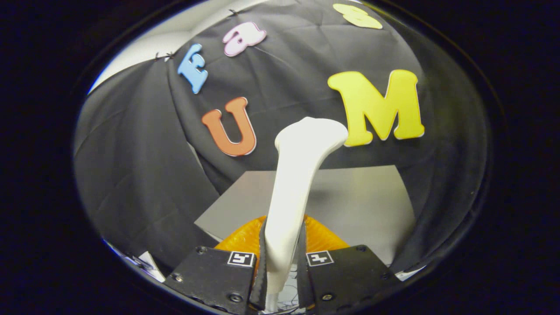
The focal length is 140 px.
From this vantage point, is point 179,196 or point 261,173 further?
point 179,196

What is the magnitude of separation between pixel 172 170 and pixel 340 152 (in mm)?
828

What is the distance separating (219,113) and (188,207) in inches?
24.01

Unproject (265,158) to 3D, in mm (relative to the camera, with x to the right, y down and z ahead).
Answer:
(-88, -5, 679)

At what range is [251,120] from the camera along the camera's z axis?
59.4 cm

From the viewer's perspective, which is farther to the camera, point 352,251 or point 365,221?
point 365,221

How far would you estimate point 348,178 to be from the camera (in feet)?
1.143

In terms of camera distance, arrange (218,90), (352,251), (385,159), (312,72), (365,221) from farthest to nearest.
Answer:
(218,90) > (385,159) > (312,72) > (365,221) > (352,251)

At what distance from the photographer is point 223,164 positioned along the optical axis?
759mm

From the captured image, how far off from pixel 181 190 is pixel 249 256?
0.768 metres

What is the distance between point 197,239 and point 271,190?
69.9cm

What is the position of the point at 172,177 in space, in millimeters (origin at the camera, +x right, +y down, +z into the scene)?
(-591, 109, 565)

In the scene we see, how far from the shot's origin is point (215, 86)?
539 millimetres

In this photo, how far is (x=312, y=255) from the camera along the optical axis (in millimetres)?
65

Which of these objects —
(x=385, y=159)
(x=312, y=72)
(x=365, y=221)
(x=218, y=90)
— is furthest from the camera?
(x=218, y=90)

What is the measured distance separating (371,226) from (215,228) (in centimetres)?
33.7

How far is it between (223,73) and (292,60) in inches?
13.11

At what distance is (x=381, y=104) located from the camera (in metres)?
0.382

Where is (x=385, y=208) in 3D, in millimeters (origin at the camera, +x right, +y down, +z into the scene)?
(199, 112, 206)

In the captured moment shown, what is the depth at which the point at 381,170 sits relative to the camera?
13.01 inches

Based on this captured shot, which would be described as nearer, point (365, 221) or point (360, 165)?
point (365, 221)

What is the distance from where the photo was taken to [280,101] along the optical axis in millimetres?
511

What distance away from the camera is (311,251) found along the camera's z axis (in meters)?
0.075
